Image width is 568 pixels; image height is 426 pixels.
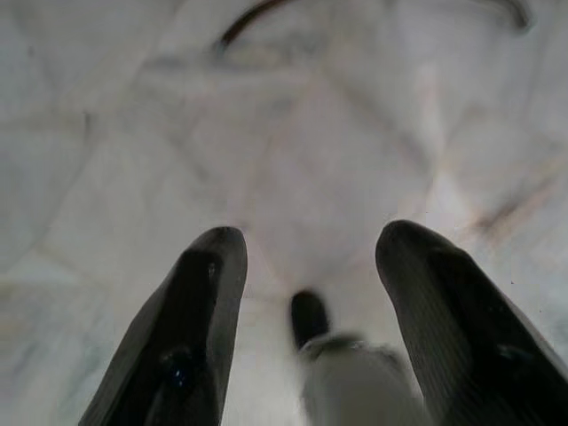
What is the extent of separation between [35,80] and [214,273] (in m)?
0.99

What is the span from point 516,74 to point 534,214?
0.33 m

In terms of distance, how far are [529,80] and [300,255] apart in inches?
25.11

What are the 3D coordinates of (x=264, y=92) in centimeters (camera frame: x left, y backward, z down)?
(5.0, -78.1, -26.2)

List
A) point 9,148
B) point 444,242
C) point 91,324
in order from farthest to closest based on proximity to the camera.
point 9,148
point 91,324
point 444,242

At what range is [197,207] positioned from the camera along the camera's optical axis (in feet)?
2.31

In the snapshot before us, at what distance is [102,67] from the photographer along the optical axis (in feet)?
2.69

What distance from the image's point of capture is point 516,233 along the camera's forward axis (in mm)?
687

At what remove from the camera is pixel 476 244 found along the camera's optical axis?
680 mm

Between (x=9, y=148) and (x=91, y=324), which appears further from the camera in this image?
(x=9, y=148)

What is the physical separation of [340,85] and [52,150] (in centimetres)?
64.8

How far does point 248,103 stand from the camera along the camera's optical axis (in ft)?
2.54

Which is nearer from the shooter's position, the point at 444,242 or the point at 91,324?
the point at 444,242

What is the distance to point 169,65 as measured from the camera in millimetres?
812

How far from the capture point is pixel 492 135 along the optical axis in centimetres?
75.8

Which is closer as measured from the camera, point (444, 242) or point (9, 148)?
point (444, 242)

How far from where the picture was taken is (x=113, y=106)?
0.80m

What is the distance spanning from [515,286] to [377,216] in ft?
0.91

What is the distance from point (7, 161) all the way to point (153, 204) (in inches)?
14.80

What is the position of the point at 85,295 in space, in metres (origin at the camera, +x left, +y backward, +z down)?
(0.380, -0.676, 0.153)

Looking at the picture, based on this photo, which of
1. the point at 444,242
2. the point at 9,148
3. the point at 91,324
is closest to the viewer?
the point at 444,242

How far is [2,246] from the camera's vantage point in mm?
744

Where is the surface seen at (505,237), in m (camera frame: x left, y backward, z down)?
(-0.411, -0.685, 0.044)
